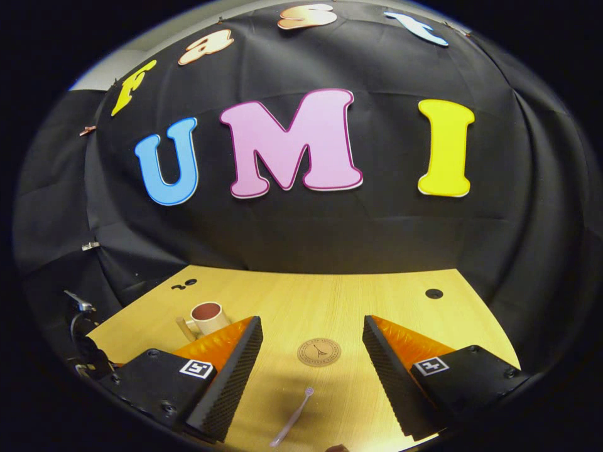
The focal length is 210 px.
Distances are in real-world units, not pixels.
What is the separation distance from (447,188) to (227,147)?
0.618 meters

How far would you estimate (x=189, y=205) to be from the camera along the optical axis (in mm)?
616

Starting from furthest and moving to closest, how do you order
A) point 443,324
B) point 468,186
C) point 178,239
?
point 178,239, point 468,186, point 443,324

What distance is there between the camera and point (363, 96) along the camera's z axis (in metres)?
0.391

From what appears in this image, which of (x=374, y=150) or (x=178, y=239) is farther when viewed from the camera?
(x=178, y=239)

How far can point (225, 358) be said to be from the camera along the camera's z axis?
0.269 feet

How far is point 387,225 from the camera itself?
51.7 centimetres

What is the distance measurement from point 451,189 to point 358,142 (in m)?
0.290

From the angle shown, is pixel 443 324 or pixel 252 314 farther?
pixel 252 314

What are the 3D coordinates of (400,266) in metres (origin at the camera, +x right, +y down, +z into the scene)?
(0.309, 0.142, 0.564)

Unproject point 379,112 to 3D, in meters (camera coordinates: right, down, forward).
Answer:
(0.193, -0.324, 0.399)

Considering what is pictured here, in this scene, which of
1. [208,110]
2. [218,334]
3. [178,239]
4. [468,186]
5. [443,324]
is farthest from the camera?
[178,239]

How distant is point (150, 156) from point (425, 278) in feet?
3.370

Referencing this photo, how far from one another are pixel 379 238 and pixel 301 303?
0.301 metres

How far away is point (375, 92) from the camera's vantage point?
378 mm

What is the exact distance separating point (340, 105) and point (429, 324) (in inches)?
24.82

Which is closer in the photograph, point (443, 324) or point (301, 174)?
point (443, 324)

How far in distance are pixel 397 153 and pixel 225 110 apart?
489 millimetres

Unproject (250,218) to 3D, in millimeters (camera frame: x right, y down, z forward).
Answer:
(-154, -27, 595)

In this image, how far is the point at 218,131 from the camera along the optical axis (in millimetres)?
488

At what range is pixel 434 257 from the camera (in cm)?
52.1

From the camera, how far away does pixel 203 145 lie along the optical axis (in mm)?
510

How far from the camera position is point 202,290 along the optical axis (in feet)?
2.009
